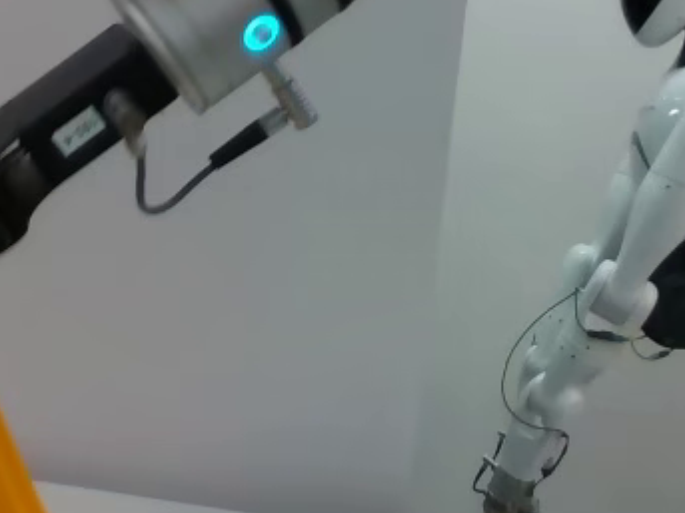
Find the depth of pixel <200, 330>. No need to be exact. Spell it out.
eighty-one centimetres
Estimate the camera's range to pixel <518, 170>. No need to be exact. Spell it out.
two hundred fifty-two centimetres
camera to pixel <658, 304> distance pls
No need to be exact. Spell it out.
one hundred ninety-five centimetres
